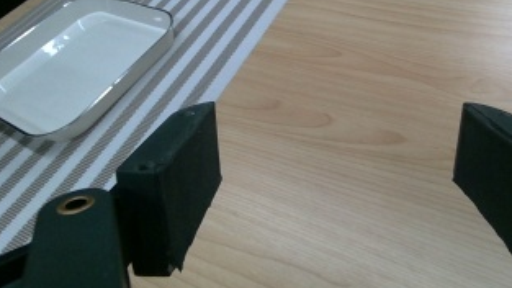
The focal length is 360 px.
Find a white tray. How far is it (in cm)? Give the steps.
Position in the image: (64, 63)
Opposite edges: (2, 119), (154, 8)
Span in the image = sqrt((154 - 2)^2 + (119 - 8)^2) = 188 px
Physical span: about 16.0 cm
Depth = focal length * physical span / span in the image = 360 * 16.0 / 188 = 30.6 cm
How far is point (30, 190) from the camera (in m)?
0.249
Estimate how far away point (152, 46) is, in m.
0.302
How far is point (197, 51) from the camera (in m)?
0.314
